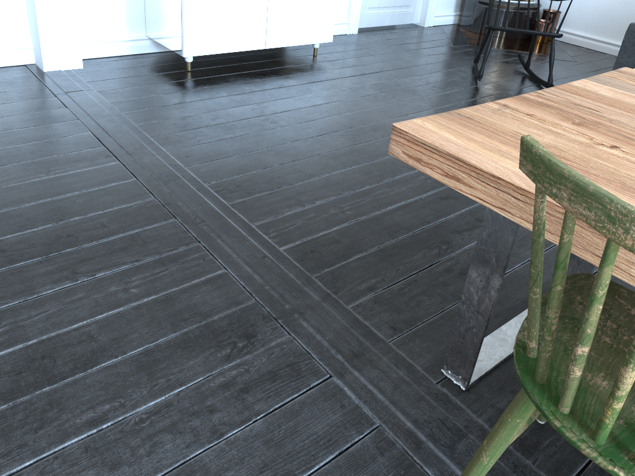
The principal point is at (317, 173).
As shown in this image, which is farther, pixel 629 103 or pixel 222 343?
pixel 222 343

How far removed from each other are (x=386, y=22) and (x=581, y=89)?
401cm

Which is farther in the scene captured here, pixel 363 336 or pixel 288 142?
pixel 288 142

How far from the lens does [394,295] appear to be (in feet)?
5.59

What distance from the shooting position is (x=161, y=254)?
1.78m

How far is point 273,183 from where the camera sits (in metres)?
2.27

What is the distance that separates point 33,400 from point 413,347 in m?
0.95

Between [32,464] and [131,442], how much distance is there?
193 mm

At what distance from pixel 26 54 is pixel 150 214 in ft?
6.30

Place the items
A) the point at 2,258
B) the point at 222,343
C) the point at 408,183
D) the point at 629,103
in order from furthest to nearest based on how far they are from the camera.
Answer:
the point at 408,183, the point at 2,258, the point at 222,343, the point at 629,103

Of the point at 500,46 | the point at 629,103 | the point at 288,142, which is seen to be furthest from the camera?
the point at 500,46

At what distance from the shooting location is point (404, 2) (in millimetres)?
5248

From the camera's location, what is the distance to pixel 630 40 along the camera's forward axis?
396 cm

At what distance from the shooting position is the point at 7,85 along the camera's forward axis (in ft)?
9.74

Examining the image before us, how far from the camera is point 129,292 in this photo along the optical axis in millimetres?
1599

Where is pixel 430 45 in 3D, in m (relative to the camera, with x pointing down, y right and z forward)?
(-1.11, 0.98, 4.77)

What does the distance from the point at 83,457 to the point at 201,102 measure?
2.12 metres

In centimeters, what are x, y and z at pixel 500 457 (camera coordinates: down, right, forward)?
(64, 41, 123)

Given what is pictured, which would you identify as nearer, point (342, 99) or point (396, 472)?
point (396, 472)

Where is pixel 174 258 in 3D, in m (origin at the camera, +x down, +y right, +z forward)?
(0.28, -0.46, 1.76)

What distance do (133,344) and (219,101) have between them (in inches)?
72.8

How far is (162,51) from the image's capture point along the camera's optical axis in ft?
12.5

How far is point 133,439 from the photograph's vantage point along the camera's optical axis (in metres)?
1.19
